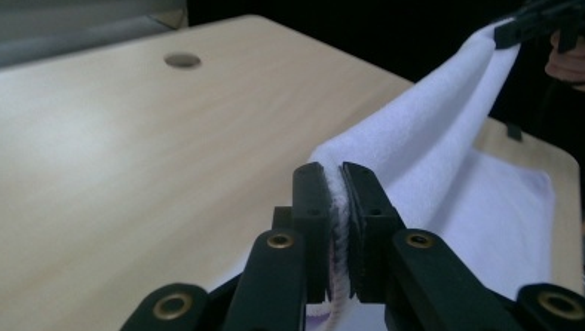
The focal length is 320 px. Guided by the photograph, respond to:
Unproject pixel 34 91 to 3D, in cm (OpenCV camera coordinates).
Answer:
(-27.6, -7.9, 35.0)

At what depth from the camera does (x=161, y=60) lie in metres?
0.447

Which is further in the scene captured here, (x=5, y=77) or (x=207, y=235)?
(x=5, y=77)

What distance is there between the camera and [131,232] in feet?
0.801

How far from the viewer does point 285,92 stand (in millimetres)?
437

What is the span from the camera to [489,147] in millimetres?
419

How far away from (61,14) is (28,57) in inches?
13.56

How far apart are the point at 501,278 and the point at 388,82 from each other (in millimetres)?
344

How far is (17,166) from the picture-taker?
0.272 metres

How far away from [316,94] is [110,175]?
27.7cm

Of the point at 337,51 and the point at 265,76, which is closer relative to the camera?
the point at 265,76

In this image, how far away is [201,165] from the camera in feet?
1.013

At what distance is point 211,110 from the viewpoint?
1.242ft

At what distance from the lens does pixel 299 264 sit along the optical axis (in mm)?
64

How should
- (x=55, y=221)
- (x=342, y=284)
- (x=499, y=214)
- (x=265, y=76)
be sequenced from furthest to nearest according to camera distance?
(x=265, y=76) > (x=499, y=214) > (x=55, y=221) > (x=342, y=284)

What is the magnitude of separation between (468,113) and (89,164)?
32.4cm

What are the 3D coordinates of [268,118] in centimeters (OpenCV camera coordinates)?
(-2.9, -5.7, 38.6)

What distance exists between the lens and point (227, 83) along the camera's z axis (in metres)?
0.428

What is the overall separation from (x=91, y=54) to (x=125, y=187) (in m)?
0.258

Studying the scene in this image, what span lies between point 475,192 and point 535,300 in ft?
1.083

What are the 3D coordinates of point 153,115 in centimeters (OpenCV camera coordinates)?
(-15.1, -5.5, 35.4)

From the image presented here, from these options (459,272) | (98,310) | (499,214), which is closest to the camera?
(459,272)
